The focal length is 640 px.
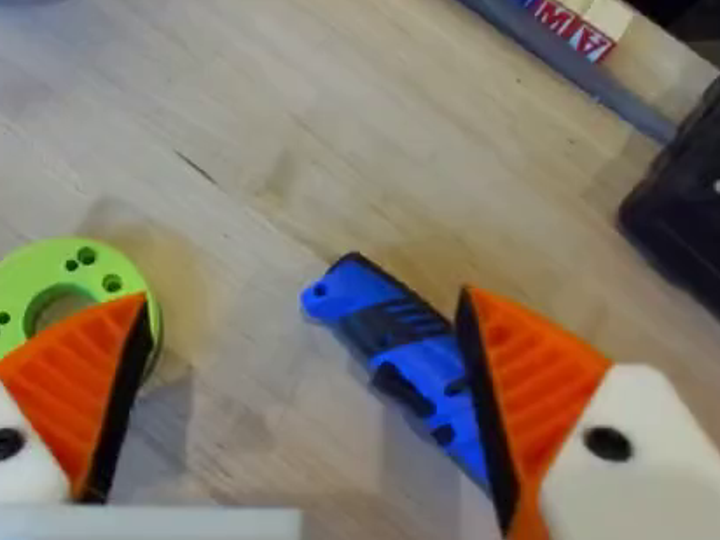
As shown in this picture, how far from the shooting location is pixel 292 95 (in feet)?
1.296

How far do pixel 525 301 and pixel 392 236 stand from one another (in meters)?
0.089

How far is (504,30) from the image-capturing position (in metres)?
0.456

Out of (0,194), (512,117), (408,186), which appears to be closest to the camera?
(0,194)

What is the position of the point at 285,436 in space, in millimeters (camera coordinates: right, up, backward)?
(-39, -86, -330)

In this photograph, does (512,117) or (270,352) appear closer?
(270,352)

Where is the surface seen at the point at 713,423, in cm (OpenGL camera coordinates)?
(20.9, -9.2, -40.5)

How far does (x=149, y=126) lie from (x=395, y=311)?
0.178 m

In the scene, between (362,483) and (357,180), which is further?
(357,180)

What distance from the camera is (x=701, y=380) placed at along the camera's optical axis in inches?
16.25

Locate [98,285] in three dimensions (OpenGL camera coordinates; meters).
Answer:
(-0.130, -0.008, -0.307)

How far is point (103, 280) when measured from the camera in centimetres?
30.9

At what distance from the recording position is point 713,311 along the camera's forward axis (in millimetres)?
431

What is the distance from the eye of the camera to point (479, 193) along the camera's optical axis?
16.17 inches

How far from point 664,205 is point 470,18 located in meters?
0.181

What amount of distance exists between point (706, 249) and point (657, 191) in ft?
0.142

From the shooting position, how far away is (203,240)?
0.349 m

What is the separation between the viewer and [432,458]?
349 millimetres

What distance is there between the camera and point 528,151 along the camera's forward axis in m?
0.431

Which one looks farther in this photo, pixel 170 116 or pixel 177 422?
pixel 170 116

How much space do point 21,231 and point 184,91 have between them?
125mm

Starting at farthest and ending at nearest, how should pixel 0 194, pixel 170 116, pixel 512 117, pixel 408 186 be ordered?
pixel 512 117
pixel 408 186
pixel 170 116
pixel 0 194

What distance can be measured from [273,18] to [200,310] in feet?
0.656
